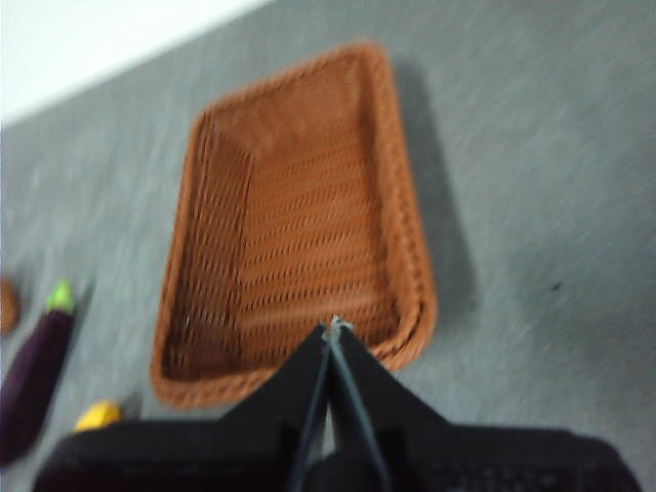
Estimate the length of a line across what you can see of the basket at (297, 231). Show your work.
Actual size: about 18.2 cm
Edges: (170, 245), (416, 198)
Size in the image = sqrt((416 - 170)^2 + (245 - 198)^2) = 250 px
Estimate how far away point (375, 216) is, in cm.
36.1
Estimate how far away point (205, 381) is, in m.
0.28
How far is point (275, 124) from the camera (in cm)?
43.9
